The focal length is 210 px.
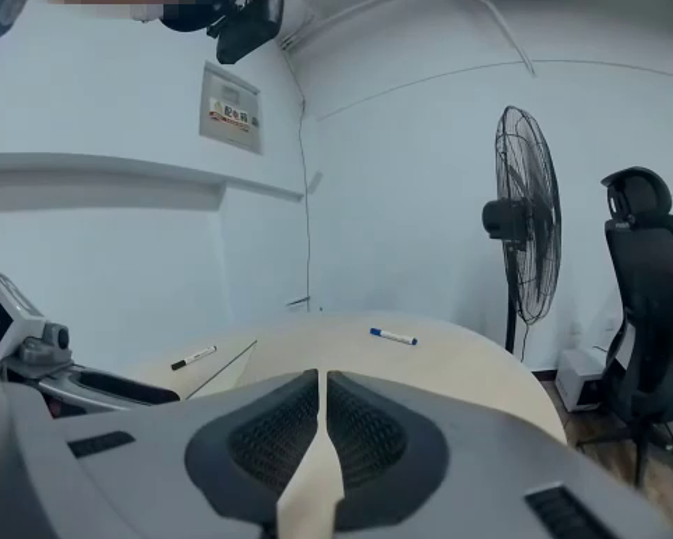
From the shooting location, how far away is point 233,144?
1082 millimetres

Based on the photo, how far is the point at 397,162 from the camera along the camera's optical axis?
54.22 inches

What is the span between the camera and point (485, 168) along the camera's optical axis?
44.38 inches

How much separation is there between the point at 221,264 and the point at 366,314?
88.8cm

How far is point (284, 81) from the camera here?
143.8 cm

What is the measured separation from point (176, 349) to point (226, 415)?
0.755 m

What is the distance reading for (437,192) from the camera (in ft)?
4.242

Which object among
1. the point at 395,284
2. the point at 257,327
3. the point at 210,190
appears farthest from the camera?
the point at 395,284

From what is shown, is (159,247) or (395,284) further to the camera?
(395,284)

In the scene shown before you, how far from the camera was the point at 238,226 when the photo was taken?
1.141 meters

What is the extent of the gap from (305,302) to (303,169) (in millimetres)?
1099

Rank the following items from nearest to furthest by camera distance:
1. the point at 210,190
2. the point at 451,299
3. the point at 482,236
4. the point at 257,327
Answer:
the point at 257,327 → the point at 210,190 → the point at 482,236 → the point at 451,299

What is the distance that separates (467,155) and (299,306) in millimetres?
1591

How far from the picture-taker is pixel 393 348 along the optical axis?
521 millimetres

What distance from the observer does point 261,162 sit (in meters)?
1.230

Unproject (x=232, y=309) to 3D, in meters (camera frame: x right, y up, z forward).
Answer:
(-0.629, -0.245, 1.177)

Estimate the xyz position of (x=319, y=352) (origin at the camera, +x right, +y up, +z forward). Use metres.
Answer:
(-0.045, -0.223, 0.540)

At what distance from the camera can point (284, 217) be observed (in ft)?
4.892

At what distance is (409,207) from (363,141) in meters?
0.621

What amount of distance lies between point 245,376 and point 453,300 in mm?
1363

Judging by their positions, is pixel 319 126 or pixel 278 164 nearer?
pixel 278 164

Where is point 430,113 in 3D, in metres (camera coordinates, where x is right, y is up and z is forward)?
(0.670, 1.073, 1.204)

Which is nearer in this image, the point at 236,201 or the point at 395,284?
the point at 236,201
